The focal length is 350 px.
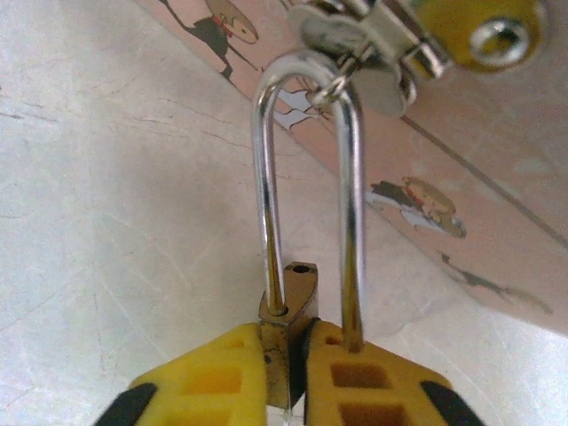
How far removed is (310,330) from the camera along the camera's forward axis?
0.09 metres

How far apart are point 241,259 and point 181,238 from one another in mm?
19

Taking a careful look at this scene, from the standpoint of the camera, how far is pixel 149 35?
3.72 inches

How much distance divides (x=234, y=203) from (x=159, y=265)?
0.03m

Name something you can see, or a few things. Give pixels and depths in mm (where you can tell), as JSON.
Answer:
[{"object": "pink tin", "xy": [498, 231]}, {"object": "thin silver shackle", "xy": [267, 177], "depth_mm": 72}, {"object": "padlock", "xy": [288, 296], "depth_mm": 87}]

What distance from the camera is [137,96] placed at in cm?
9.5

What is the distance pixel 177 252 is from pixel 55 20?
67mm

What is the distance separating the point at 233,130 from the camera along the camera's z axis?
0.338 feet

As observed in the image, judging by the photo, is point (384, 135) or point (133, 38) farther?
point (133, 38)

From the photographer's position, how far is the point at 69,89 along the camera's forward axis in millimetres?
90

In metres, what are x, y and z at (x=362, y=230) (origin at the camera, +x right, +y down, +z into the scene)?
(0.015, 0.003, 0.061)

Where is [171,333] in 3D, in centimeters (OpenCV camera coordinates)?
(-3.2, 3.5, 10.1)

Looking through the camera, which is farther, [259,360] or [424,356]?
[424,356]

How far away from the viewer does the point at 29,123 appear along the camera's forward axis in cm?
8.8

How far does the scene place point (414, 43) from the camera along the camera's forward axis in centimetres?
4.4

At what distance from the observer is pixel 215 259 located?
104mm

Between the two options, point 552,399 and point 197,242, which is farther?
point 552,399

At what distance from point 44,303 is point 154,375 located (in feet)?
0.15
